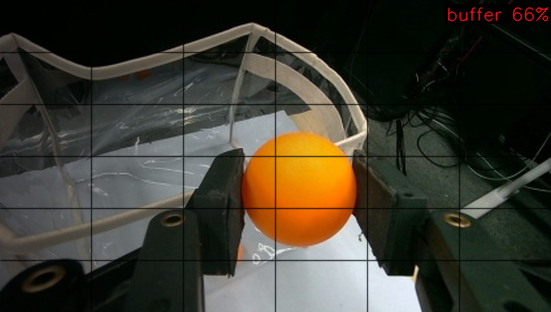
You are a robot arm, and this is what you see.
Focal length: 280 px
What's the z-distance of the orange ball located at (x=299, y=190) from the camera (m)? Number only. 0.08
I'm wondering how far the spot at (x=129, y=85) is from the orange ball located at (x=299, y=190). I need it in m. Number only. 0.25
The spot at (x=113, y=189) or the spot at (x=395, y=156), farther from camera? spot at (x=395, y=156)
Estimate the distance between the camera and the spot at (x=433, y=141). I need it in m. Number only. 1.57
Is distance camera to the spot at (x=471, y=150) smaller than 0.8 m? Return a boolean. false
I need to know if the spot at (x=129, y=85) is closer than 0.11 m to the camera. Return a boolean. false
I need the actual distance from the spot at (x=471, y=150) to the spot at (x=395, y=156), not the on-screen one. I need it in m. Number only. 0.46
